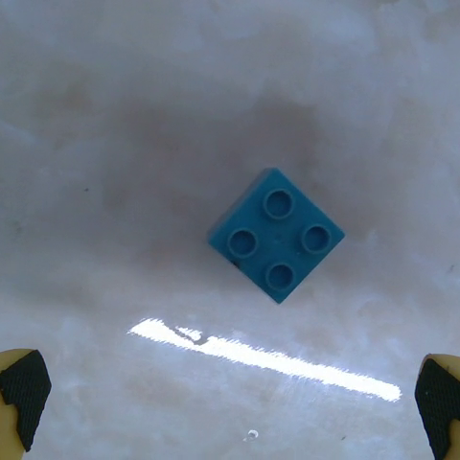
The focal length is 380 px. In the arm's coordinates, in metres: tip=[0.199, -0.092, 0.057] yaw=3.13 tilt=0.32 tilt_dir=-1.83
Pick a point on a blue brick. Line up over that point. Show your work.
Blue brick: at (275, 235)
Going straight down, the gripper lands at: (219, 306)
Gap right in the picture ≈ 0.017 m
Gap up in the picture ≈ 0.030 m
Picture right, in the arm's axes = (cos(yaw), sin(yaw)) = (cos(3.13), sin(3.13)) = (-1.000, 0.012)
Picture up, in the arm's axes = (-sin(yaw), cos(yaw)) = (-0.012, -1.000)
Move = gap right × picture right + gap up × picture up = 0.017 × (-1.000, 0.012) + 0.030 × (-0.012, -1.000) = (-0.017, -0.030) m
New position = tip + move = (0.199, -0.092) + (-0.017, -0.030) = (0.182, -0.122) m
Distance to move = √((-0.017)² + (-0.030)²) = 0.034 m
Lined up before the move (within 0.02 m)? 0.034 ≥ 0.02, so no
